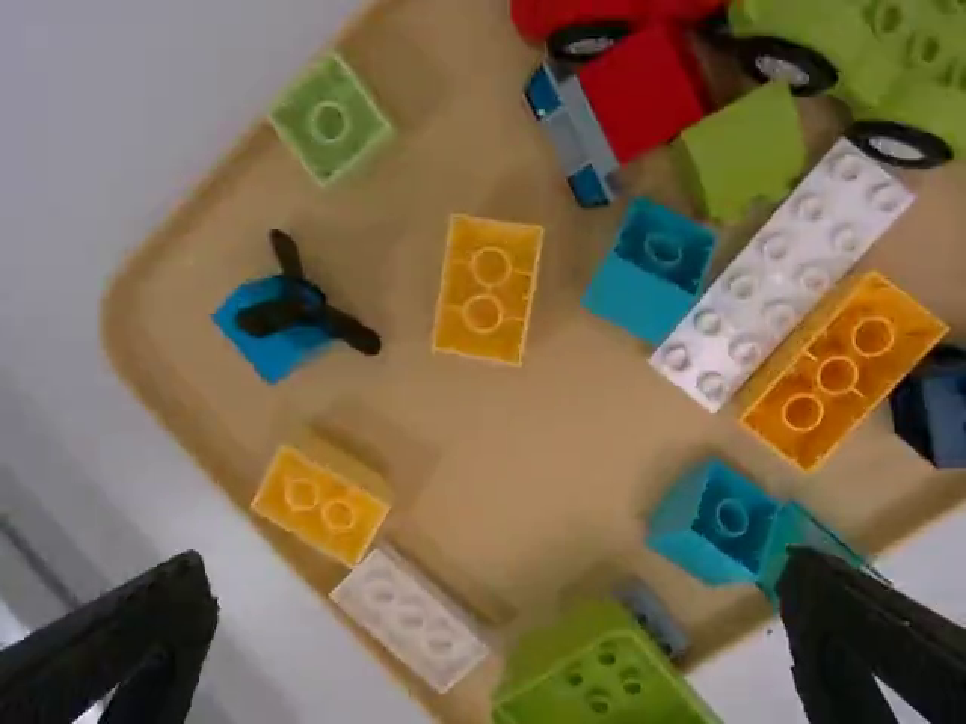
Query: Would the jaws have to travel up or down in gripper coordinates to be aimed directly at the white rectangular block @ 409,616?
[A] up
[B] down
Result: B
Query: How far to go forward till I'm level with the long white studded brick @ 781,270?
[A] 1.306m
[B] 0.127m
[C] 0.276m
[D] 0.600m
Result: B
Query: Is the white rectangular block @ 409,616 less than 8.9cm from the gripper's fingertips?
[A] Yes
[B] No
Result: B
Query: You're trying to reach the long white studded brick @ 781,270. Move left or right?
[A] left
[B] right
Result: B
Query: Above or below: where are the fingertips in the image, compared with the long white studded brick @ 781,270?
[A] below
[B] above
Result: A
